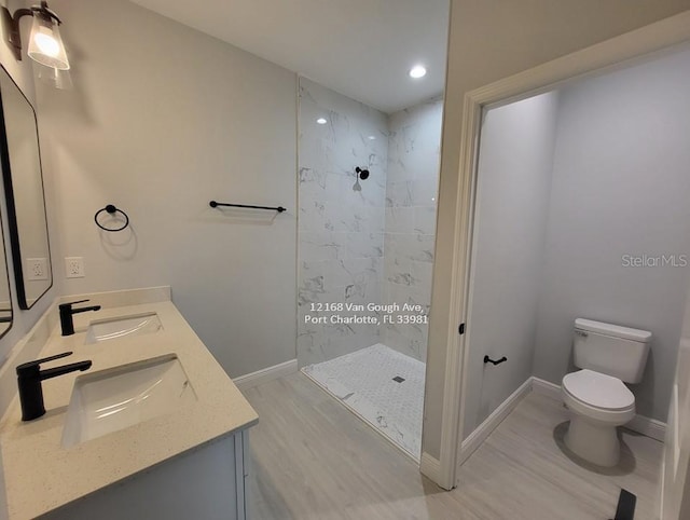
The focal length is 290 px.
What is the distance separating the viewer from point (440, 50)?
202cm

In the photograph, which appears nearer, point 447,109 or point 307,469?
point 447,109

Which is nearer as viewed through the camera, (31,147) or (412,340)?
(31,147)

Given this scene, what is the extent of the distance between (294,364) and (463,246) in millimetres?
1970

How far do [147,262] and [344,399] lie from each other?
69.2 inches

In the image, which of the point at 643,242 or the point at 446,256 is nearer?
the point at 446,256

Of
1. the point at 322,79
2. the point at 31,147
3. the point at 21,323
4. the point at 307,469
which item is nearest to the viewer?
the point at 21,323

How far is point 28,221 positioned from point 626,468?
131 inches

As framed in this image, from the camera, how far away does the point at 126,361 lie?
1.11 m

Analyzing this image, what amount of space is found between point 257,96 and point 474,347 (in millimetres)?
2336

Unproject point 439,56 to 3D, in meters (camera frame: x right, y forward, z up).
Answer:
(0.69, 2.10, 1.48)

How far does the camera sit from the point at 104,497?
2.03 ft

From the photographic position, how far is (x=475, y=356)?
67.5 inches

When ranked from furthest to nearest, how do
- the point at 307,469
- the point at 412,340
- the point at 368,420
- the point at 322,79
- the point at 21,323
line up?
the point at 412,340
the point at 322,79
the point at 368,420
the point at 307,469
the point at 21,323

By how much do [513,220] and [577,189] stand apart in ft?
2.56

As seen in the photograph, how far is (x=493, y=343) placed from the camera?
190cm

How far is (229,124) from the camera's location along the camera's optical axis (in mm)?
2102

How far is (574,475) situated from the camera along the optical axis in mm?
1658

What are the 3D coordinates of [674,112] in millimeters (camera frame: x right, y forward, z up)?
(2055, 1799, 918)

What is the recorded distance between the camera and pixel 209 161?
6.69 ft

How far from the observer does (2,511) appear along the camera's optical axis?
0.44m

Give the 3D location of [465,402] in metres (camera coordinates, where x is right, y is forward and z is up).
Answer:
(0.68, 1.62, -0.80)

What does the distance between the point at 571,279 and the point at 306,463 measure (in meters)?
2.34
